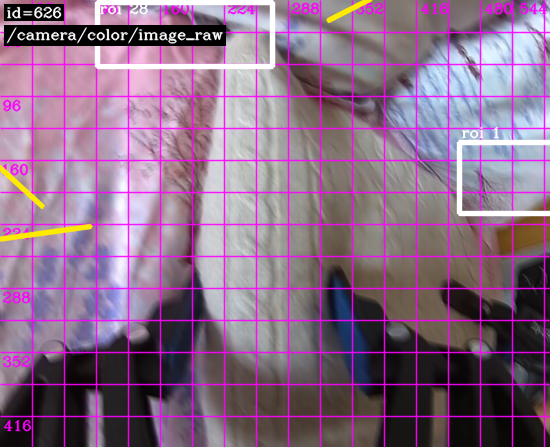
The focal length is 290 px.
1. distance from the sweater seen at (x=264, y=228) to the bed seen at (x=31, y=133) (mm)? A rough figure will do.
117 mm
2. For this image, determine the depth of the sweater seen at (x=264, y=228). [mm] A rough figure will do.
107 mm
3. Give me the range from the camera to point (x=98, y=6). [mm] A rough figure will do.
120 mm
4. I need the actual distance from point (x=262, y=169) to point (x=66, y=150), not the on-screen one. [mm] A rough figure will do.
92 mm
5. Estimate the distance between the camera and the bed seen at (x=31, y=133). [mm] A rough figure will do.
95 mm
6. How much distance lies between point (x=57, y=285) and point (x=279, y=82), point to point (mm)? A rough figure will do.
140 mm
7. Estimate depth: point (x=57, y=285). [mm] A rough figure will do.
93 mm
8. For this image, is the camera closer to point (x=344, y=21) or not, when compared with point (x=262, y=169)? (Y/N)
N
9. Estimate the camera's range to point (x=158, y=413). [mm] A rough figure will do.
99 mm
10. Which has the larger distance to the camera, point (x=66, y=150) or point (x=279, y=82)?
point (x=279, y=82)
